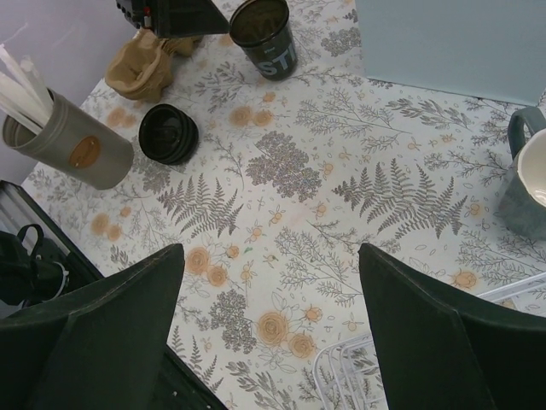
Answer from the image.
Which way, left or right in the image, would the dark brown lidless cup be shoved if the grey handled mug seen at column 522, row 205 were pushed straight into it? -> left
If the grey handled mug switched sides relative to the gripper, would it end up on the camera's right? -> no
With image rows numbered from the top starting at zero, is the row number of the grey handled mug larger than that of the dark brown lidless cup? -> yes
